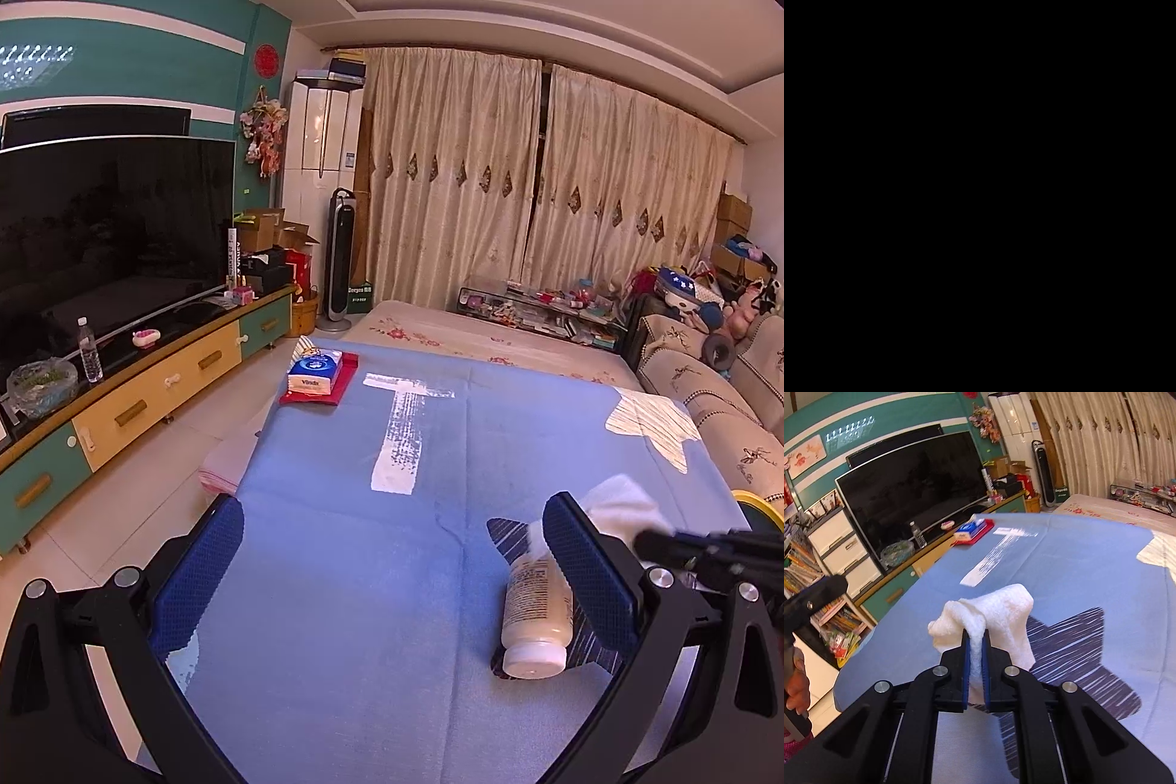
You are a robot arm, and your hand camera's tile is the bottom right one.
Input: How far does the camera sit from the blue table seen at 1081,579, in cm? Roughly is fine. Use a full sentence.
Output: Looking through the camera, the blue table seen at 1081,579 is about 26 centimetres away.
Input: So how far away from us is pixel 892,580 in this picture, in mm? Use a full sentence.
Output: Pixel 892,580 lies at roughly 1304 millimetres from the camera.
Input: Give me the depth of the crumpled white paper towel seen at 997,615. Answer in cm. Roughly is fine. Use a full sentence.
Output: From where the picture was taken, the crumpled white paper towel seen at 997,615 is about 13 centimetres away.
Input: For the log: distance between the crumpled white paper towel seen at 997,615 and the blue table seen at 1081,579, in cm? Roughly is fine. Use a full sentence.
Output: The distance from the crumpled white paper towel seen at 997,615 to the blue table seen at 1081,579 is 19 centimetres.
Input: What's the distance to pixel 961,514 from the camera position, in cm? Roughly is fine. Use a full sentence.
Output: From where the picture was taken, pixel 961,514 is about 174 centimetres away.
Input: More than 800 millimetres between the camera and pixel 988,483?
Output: yes
